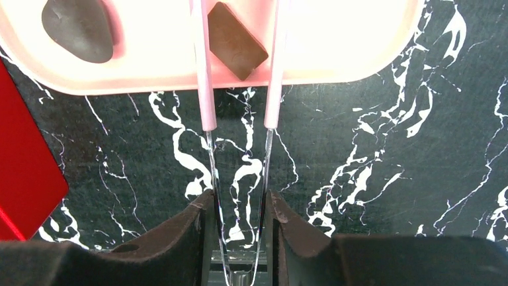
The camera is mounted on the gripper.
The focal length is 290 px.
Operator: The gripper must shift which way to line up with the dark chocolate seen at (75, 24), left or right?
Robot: left
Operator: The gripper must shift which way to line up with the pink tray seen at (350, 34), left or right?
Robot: right
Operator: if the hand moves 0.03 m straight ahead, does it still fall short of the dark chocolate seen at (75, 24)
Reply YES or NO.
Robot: YES.
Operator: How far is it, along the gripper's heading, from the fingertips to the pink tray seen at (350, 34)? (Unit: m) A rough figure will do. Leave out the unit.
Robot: 0.07
